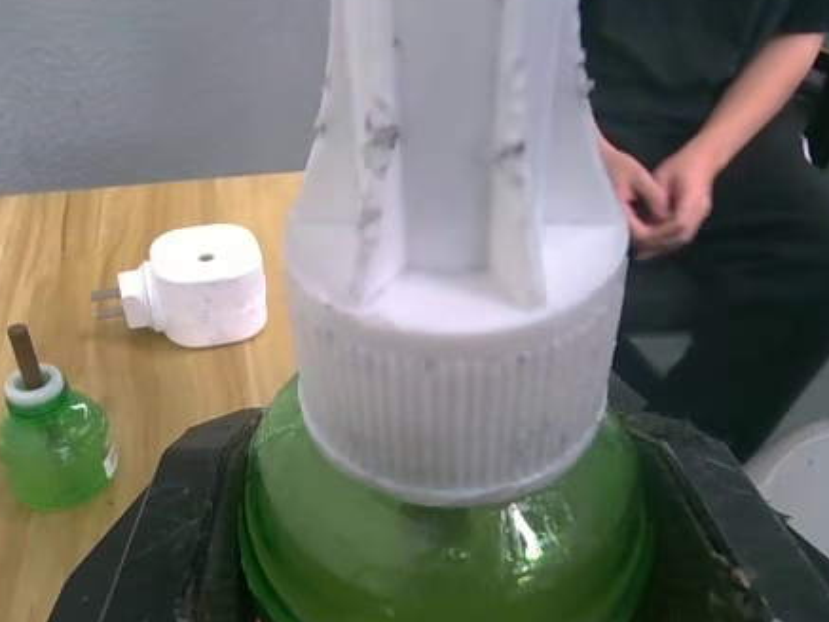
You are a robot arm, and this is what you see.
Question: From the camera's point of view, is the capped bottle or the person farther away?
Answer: the person

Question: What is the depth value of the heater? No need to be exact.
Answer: about 13 inches

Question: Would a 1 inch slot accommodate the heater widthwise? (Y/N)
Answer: N

